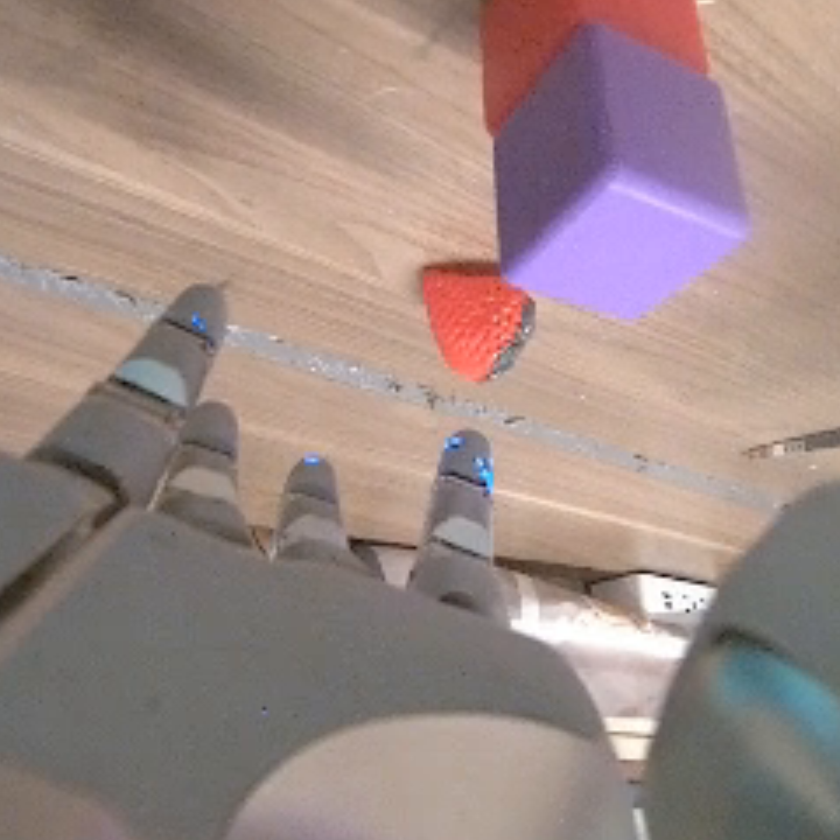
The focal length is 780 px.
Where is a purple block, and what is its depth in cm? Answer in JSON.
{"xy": [614, 152], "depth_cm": 15.4}
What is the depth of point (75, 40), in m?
0.220
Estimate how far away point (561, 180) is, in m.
0.165
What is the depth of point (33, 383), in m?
0.398
